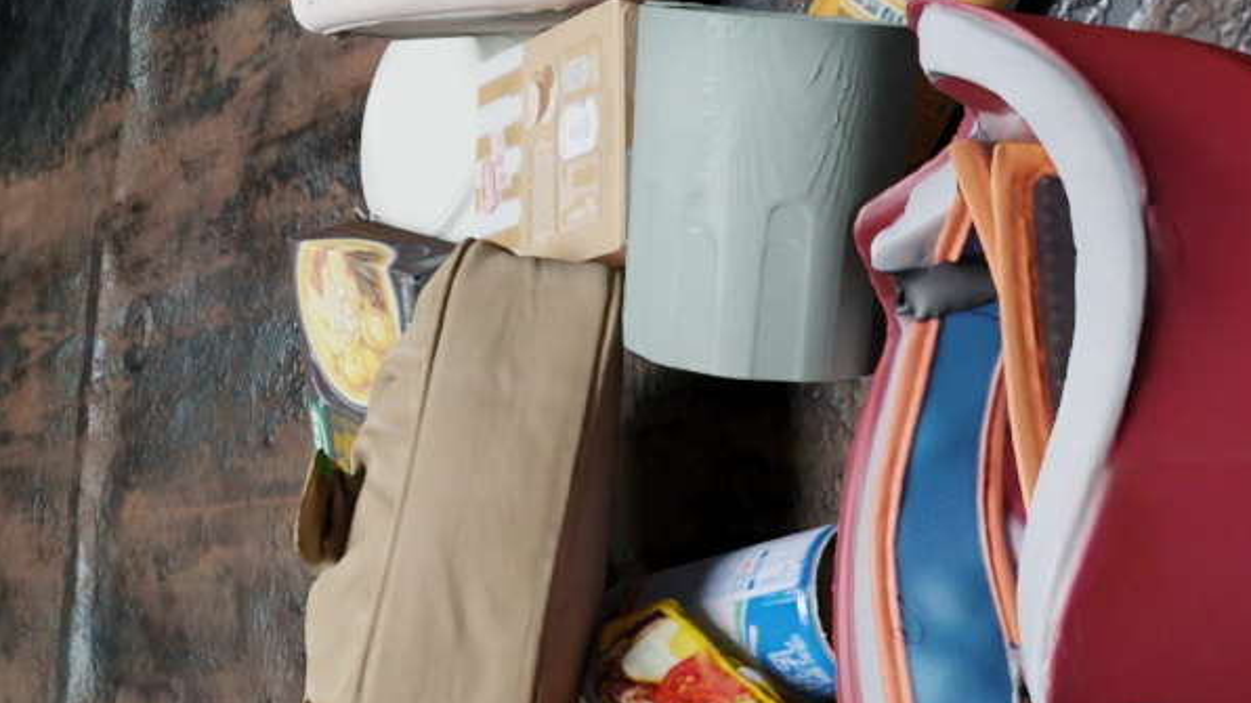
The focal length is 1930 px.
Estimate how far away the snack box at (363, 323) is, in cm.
83.8
